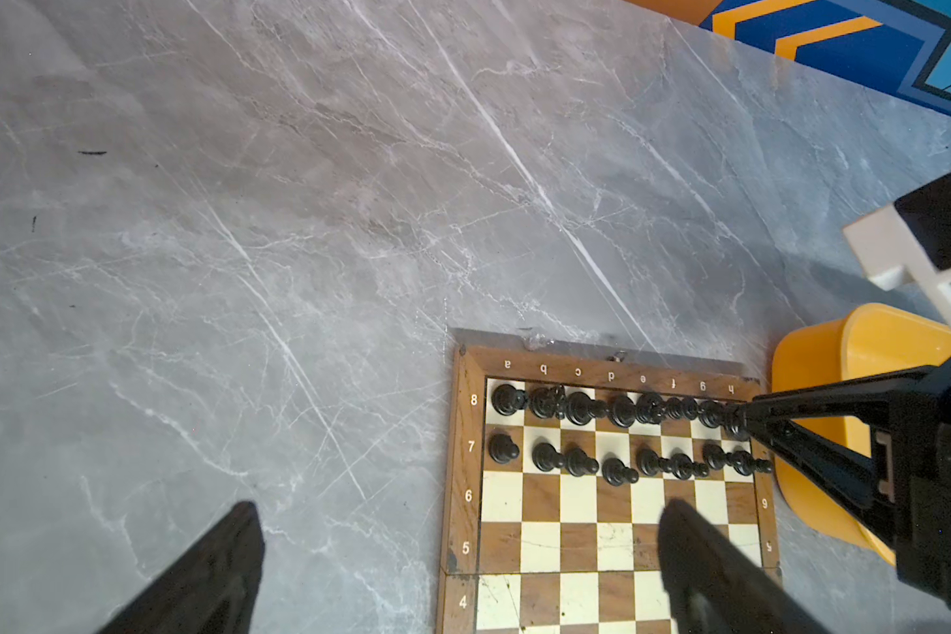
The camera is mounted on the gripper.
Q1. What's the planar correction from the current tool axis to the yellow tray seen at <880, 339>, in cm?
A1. right by 34.6 cm, down by 11.7 cm

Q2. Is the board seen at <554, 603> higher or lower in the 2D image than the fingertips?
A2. lower

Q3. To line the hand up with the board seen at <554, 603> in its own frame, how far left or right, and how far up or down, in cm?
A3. right by 5.5 cm, down by 18.8 cm

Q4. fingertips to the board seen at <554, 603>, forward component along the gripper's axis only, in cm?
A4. about 8.8 cm

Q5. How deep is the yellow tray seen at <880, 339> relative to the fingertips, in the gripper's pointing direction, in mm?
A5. about 234 mm

